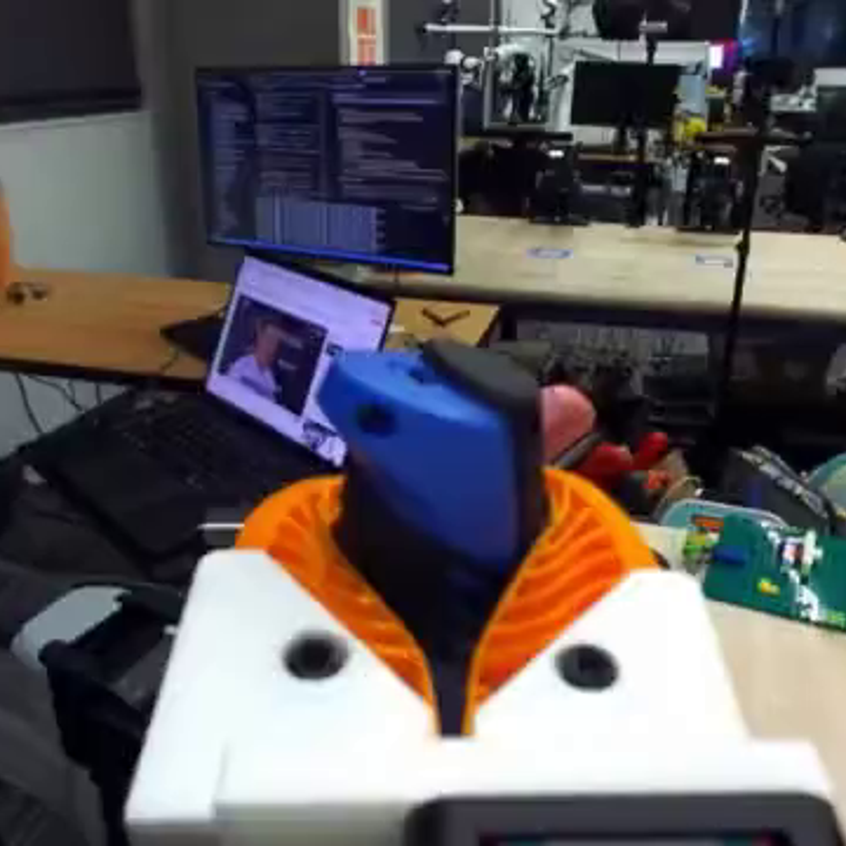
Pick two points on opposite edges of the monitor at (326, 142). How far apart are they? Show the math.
Actual span ≈ 34.0 cm
Endpoints: (326, 69), (326, 257)
Span in the image = 257 - 69 = 188 px
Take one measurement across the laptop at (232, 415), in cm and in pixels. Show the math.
Actual span ≈ 39.4 cm
Endpoints: (103, 531), (372, 292)
Span in the image = sqrt((372 - 103)^2 + (531 - 292)^2) = 360 px
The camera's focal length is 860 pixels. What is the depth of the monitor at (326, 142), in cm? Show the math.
Distance from the camera = focal length * actual span / span in the image = 860 * 34.0 / 188 = 155.5 cm
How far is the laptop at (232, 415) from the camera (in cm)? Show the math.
Distance from the camera = focal length * actual span / span in the image = 860 * 39.4 / 360 = 94.1 cm
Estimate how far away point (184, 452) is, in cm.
103.2
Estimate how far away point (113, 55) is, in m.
2.967
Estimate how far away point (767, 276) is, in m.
2.254
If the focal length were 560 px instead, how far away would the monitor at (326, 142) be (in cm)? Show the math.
Distance from the camera = focal length * actual span / span in the image = 560 * 34.0 / 188 = 101.3 cm
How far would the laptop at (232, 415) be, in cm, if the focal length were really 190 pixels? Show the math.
Distance from the camera = focal length * actual span / span in the image = 190 * 39.4 / 360 = 20.8 cm
